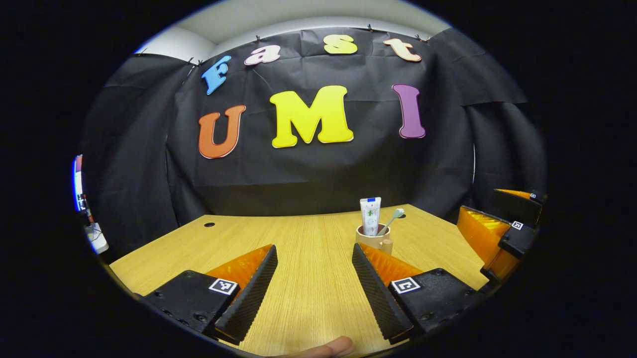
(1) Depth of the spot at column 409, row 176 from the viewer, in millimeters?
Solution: 549 millimeters.
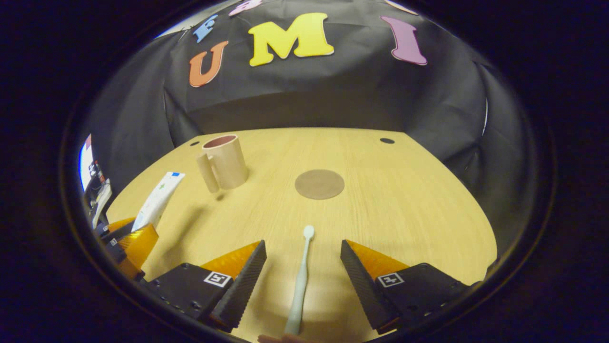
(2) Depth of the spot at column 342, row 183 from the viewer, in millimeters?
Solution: 284 millimeters.
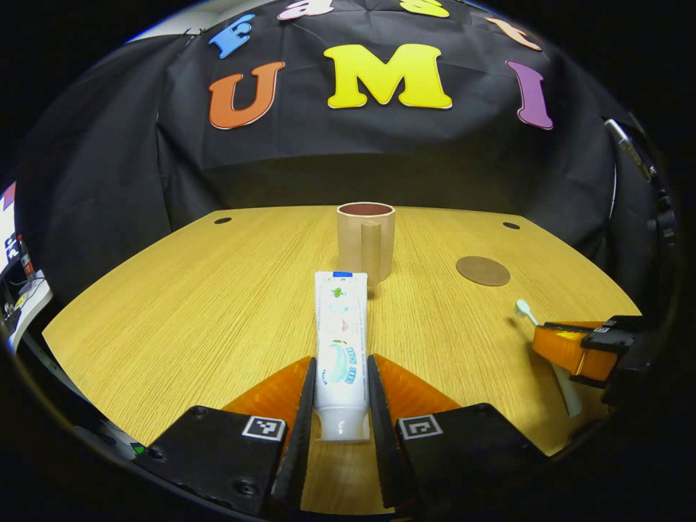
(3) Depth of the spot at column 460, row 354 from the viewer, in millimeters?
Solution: 181 millimeters.
